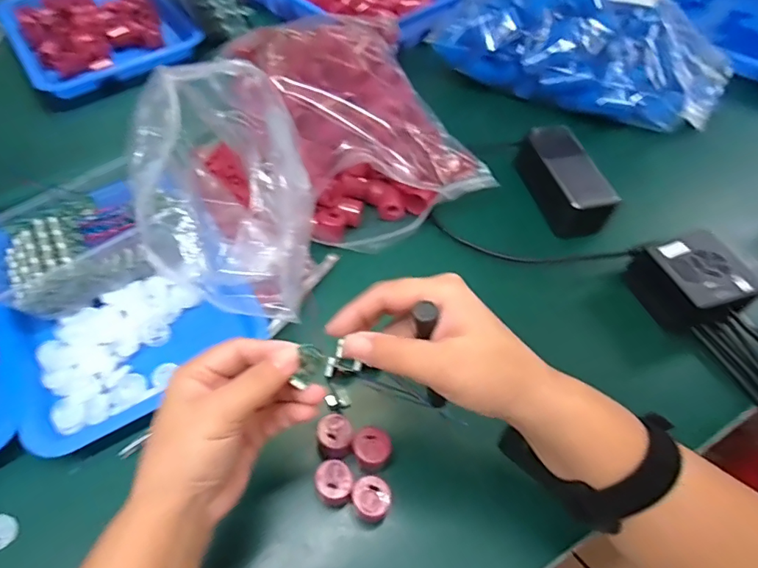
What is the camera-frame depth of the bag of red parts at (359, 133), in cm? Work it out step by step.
Opposite edges: (297, 20), (406, 237)
Actual size across the view ≈ 29.6 cm
Size in pixels = sqrt((406 - 297)^2 + (237 - 20)^2) = 243 px
Focal length ≈ 480 px
Distance from the camera = focal length * actual size / size in pixels = 480 * 29.6 / 243 = 58.5 cm
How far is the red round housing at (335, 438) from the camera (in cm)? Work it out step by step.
Opposite edges: (335, 412), (335, 458)
Actual size across the view ≈ 3.8 cm
Size in pixels = 458 - 412 = 46 px
Distance from the camera = focal length * actual size / size in pixels = 480 * 3.8 / 46 = 39.7 cm
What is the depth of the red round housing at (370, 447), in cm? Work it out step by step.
Opposite edges: (372, 426), (372, 472)
Actual size across the view ≈ 3.7 cm
Size in pixels = 472 - 426 = 46 px
Distance from the camera = focal length * actual size / size in pixels = 480 * 3.7 / 46 = 38.6 cm
